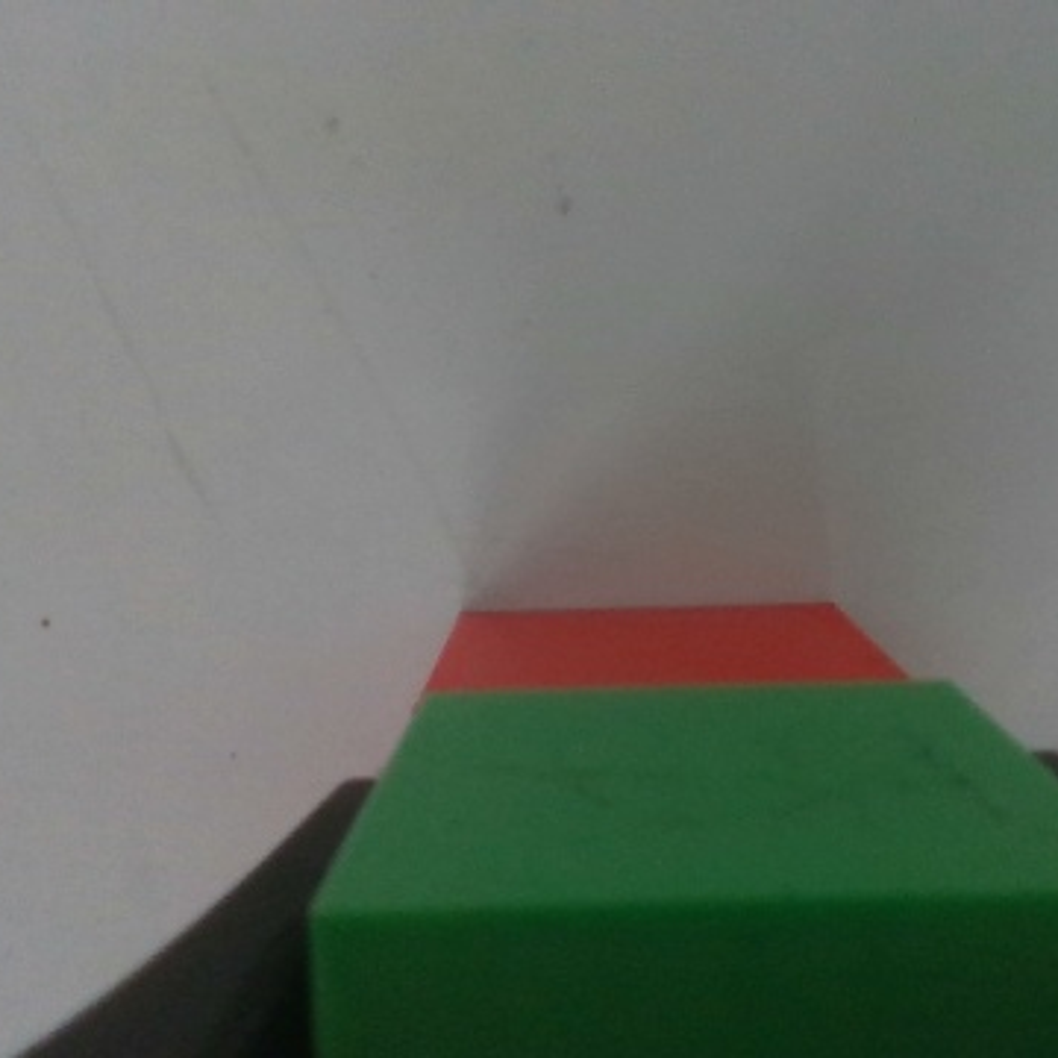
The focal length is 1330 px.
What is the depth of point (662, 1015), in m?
0.08
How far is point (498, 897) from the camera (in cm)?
7.8
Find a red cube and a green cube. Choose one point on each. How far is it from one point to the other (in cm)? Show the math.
Red cube: at (653, 645), depth ≈ 15.9 cm
Green cube: at (736, 868), depth ≈ 8.2 cm
Difference in the image plane ≈ 1.0 cm
Depth difference = 15.9 - 8.2 = 7.7 cm
Distance = √(difference in the image plane² + depth difference²) = √(1.0² + 7.7²) = 7.8 cm
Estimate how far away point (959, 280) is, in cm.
16.8
